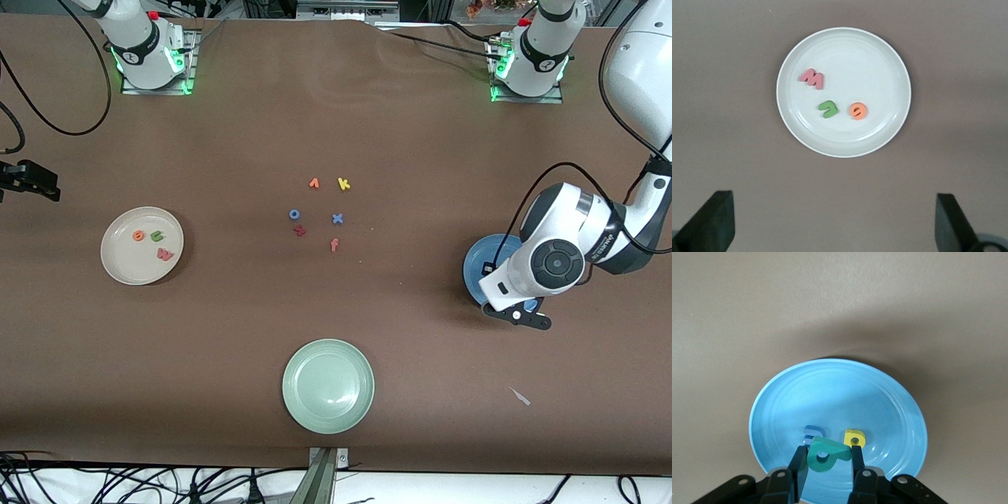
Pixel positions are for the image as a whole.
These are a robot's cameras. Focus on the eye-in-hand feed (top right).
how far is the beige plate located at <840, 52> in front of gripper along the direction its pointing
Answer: approximately 14.1 inches
